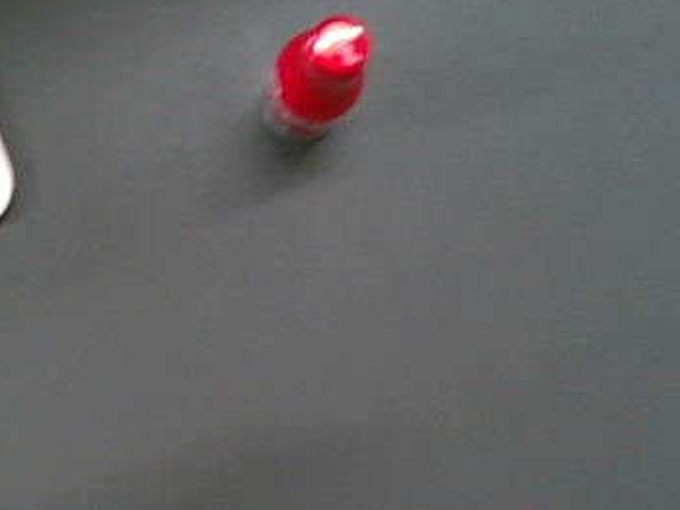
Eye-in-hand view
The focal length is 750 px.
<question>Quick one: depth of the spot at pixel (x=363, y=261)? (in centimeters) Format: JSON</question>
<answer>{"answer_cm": 54.7}</answer>
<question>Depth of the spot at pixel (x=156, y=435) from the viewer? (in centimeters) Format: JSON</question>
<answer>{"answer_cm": 52.4}</answer>
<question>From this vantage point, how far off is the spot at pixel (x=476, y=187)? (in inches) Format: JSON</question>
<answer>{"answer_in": 22.0}</answer>
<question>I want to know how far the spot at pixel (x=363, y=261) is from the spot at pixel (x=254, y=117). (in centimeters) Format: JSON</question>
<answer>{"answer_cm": 12.7}</answer>
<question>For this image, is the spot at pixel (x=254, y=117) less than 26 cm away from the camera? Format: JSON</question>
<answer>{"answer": false}</answer>
